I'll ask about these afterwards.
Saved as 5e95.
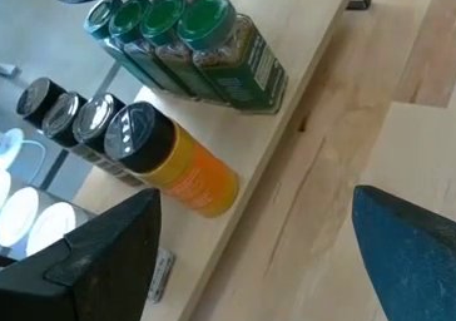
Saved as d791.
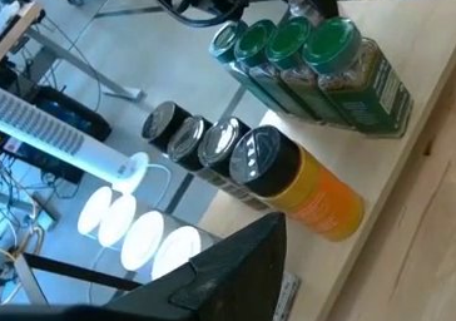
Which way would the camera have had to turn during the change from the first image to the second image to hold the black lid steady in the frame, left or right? Right.
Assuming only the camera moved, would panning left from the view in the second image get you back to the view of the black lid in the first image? No.
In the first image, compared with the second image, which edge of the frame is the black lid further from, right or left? Right.
